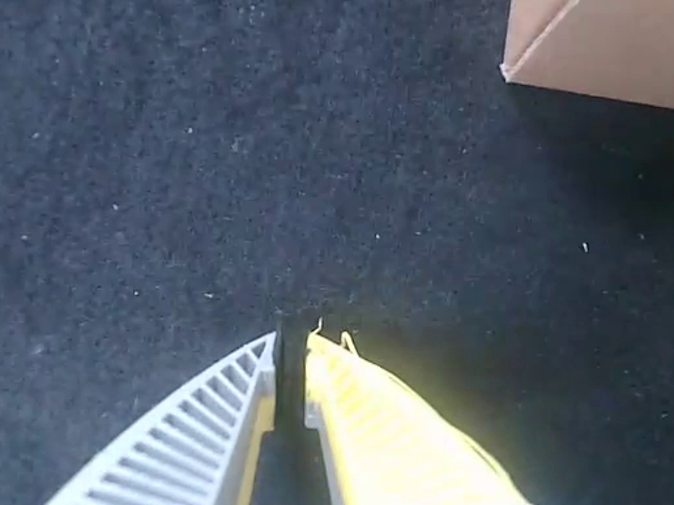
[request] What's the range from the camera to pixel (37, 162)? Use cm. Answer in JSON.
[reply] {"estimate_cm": 14.3}
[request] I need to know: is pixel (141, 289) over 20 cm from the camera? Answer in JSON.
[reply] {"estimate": false}
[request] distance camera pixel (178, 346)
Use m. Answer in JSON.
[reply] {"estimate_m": 0.133}
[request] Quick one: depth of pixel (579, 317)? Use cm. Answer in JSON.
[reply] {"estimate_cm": 13.8}
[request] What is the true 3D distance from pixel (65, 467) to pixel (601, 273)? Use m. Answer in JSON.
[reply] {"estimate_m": 0.129}
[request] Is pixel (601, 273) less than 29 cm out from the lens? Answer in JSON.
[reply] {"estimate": true}
